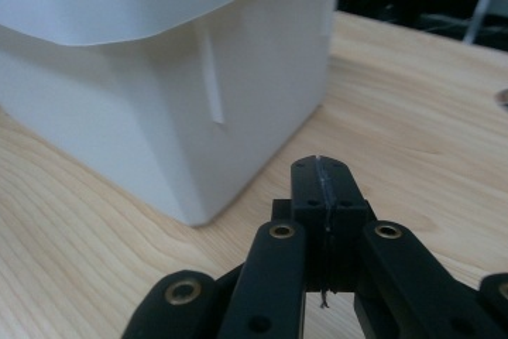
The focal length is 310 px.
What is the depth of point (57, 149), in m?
0.23
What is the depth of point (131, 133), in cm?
12.8
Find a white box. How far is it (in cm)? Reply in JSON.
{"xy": [162, 106], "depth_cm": 11.4}
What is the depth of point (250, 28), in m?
0.14
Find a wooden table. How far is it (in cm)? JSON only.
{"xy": [439, 170], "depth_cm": 20.5}
